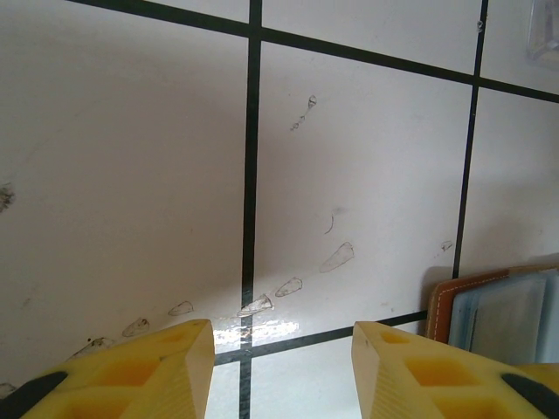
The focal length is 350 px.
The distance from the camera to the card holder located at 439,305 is 14.1 cm.
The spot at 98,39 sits 8.4 cm from the camera.
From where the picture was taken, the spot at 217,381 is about 11.0 cm away.
